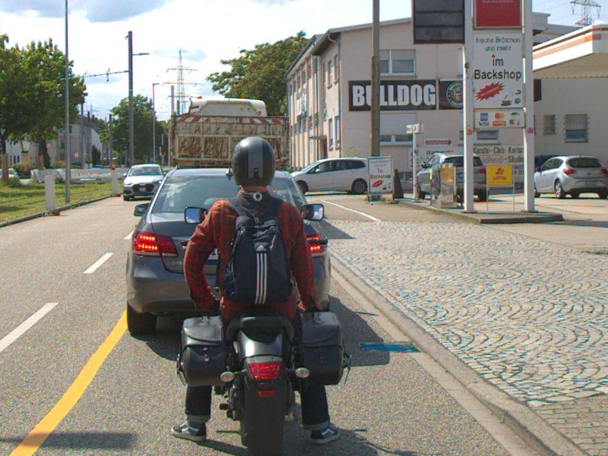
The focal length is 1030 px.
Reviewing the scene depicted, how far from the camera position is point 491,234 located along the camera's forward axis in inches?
805

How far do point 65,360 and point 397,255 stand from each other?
9275 mm

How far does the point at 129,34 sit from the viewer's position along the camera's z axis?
6923 cm

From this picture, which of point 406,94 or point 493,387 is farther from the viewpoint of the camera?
point 406,94

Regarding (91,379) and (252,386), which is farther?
(91,379)

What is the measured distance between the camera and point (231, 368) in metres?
4.95

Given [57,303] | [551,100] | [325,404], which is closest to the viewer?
[325,404]

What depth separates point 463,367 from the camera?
7985 mm

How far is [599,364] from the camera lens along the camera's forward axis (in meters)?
7.85

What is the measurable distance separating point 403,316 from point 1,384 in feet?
15.0

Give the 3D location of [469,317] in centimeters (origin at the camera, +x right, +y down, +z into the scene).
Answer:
(162, 83, 1032)

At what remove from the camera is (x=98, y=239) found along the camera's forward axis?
20287 mm

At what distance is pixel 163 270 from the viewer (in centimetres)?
851

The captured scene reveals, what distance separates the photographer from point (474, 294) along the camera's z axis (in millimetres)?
11724

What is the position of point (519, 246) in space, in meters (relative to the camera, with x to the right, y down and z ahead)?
(3.58, 0.28, 17.42)

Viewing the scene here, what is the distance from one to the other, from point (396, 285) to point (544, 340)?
4216 mm

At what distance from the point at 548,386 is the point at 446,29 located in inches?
788

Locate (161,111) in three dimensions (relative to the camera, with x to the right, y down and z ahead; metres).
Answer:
(-3.04, -2.37, 21.99)

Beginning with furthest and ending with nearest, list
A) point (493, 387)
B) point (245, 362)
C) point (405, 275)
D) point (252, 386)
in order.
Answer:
point (405, 275), point (493, 387), point (245, 362), point (252, 386)

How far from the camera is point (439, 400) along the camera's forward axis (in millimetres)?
6965

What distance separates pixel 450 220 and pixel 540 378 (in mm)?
17191

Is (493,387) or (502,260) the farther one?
(502,260)

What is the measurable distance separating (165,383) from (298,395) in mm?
2552
